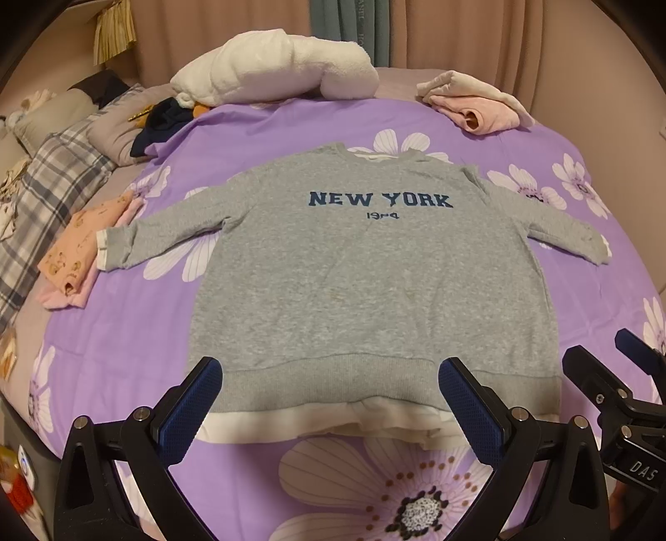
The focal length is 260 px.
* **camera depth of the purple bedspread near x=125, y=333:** 25.3 cm
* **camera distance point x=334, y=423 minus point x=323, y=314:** -6.9 cm
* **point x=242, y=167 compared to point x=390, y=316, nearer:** Point x=390, y=316
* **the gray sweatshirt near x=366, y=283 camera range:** 27.0 cm
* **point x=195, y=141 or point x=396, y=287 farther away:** Point x=195, y=141
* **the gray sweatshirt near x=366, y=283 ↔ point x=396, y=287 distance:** 3.3 cm
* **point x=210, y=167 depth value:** 45.5 cm
